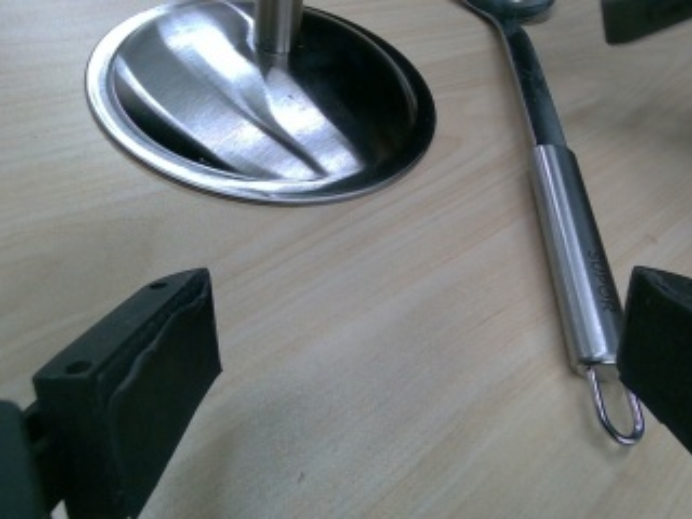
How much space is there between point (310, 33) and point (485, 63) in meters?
0.102

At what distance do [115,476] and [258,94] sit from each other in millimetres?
165

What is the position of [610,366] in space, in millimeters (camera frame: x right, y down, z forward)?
(85, 34, 146)

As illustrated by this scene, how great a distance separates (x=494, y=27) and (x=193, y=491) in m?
0.302

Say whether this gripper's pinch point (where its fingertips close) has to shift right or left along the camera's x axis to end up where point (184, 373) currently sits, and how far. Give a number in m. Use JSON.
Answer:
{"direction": "left", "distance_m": 0.044}

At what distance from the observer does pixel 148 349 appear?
71 millimetres

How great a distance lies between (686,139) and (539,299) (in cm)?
17.4

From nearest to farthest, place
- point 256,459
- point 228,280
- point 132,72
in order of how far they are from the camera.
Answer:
point 256,459 < point 228,280 < point 132,72

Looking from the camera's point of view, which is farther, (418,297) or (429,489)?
(418,297)

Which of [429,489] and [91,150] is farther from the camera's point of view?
[91,150]

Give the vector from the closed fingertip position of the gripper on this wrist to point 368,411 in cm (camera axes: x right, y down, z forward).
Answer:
(-1.0, 3.5, 1.9)

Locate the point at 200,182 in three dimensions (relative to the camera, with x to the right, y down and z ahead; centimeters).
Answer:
(-5.1, -2.7, 16.7)

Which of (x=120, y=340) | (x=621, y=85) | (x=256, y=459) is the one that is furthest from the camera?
(x=621, y=85)

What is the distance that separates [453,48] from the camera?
26.6 cm

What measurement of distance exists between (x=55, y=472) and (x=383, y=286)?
0.110m

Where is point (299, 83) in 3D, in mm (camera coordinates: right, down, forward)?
(-20, -76, 205)

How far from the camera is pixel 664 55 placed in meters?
0.322

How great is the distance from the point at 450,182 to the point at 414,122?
1.41 inches

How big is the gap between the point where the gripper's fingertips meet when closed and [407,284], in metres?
0.048

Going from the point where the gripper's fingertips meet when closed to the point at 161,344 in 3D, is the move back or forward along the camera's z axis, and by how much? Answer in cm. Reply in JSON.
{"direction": "back", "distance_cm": 3.8}

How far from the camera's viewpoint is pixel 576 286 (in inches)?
6.31

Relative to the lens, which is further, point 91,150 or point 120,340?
point 91,150

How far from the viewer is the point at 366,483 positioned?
0.394 ft

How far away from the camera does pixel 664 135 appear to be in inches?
9.99

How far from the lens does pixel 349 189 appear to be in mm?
179

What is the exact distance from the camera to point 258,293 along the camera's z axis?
0.148 m

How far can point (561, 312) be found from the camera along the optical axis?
0.534ft
